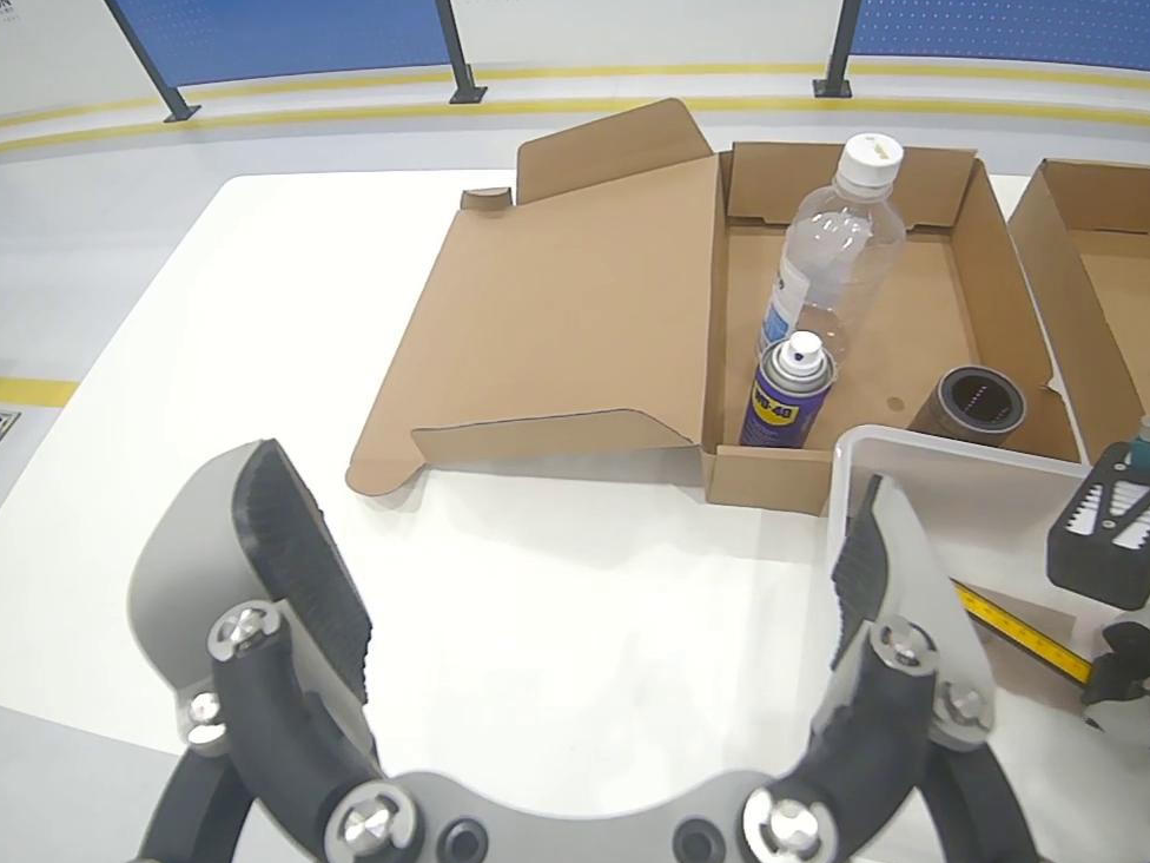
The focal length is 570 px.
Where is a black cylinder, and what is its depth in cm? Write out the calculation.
Position in the image: (975, 400)
Endpoints: (930, 394), (1024, 417)
Size in pixels = √((1024 - 930)² + (417 - 394)²) = 97 px
True size ≈ 5.4 cm
Depth = focal length · true size / size in pixels = 570 · 5.4 / 97 = 31.7 cm
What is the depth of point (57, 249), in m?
2.118
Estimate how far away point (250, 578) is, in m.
0.087
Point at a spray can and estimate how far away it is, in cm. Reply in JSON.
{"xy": [787, 390], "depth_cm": 31.9}
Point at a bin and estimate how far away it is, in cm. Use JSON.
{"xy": [896, 445], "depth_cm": 29.8}
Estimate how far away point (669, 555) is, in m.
0.376
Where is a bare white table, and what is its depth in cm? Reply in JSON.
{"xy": [569, 553], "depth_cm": 38.4}
